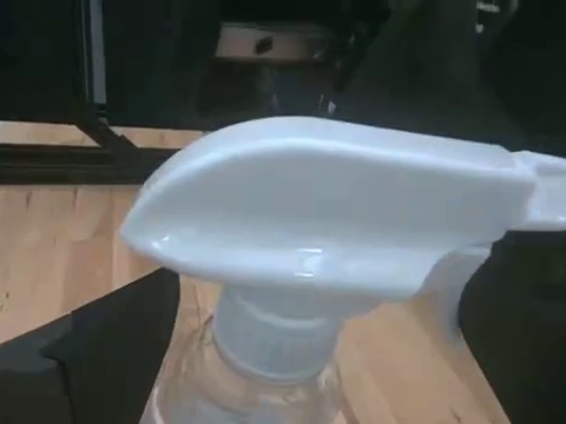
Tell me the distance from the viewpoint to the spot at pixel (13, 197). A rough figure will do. ~45 cm
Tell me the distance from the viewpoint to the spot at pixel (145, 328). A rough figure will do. ~8 cm
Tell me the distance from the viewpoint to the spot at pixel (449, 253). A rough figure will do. ~8 cm
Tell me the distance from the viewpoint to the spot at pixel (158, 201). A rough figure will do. ~7 cm
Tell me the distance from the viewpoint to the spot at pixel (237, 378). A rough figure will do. ~9 cm
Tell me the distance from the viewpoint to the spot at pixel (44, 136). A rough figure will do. ~56 cm
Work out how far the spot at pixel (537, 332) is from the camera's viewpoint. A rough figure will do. ~8 cm
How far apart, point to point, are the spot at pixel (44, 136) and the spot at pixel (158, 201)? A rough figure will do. ~60 cm
